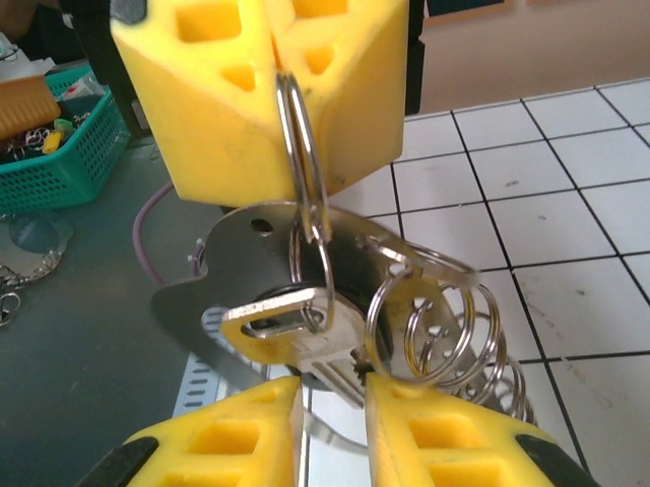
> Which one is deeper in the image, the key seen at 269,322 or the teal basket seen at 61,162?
teal basket
